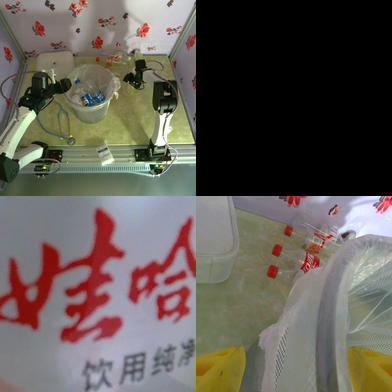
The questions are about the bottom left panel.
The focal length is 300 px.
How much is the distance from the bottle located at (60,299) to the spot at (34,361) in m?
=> I get 0.011 m.
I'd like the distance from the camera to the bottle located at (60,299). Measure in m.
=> Around 0.048 m.
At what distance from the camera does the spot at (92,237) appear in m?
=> Roughly 0.048 m from the viewpoint.
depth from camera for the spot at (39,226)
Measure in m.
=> 0.045 m.
